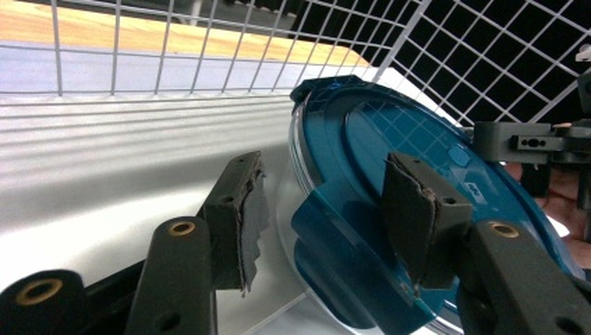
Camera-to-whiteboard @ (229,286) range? I can't answer that: there isn't a whiteboard in the photo.
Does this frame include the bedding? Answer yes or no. No.
